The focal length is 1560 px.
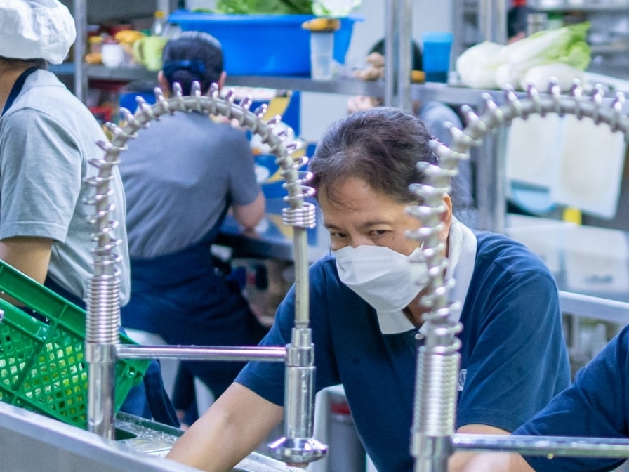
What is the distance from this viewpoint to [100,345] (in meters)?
1.83

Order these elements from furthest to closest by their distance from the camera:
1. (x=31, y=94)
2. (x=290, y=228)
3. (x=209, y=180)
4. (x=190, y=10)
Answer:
(x=190, y=10)
(x=209, y=180)
(x=31, y=94)
(x=290, y=228)

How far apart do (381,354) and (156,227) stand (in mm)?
2841

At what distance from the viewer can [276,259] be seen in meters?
5.38

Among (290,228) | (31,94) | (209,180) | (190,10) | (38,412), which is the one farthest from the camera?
(190,10)

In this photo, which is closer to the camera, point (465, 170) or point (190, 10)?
point (465, 170)

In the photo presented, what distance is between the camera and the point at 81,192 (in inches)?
116

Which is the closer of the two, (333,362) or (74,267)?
(333,362)

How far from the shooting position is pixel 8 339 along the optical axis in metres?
2.30

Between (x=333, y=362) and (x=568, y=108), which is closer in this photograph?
(x=568, y=108)

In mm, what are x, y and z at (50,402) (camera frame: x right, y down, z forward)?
(-388, 247, 2339)

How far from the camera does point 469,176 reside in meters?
5.36

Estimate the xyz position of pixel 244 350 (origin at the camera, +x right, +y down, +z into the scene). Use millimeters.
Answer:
(-80, 131, 1798)

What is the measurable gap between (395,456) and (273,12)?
3868 millimetres

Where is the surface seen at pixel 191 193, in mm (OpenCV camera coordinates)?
(-382, -131, 4968)

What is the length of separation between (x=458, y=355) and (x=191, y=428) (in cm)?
98

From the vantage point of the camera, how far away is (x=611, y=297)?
4.26 metres

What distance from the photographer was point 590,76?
18.2 ft

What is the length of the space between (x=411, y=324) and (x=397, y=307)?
7 cm

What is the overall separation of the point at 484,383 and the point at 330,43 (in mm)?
3536

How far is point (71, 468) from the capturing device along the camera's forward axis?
1.65 metres

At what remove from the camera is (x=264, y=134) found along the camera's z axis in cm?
174

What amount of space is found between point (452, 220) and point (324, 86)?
10.9 feet
